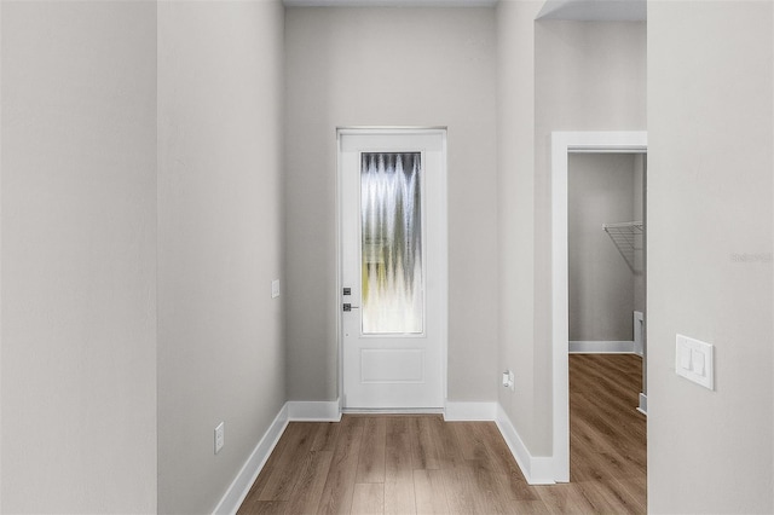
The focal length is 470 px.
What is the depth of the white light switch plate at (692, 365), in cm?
118.3
